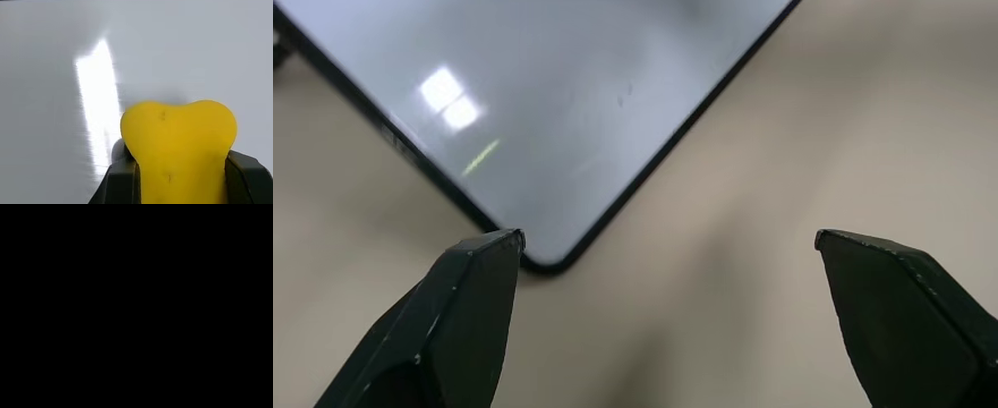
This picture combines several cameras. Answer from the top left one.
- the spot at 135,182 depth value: 8.0 centimeters.
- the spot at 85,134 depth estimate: 12.1 centimeters.
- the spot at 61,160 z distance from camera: 11.6 centimeters.
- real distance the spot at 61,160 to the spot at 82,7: 6.4 centimeters.
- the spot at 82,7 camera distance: 14.0 centimeters.
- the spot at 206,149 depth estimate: 9.3 centimeters.
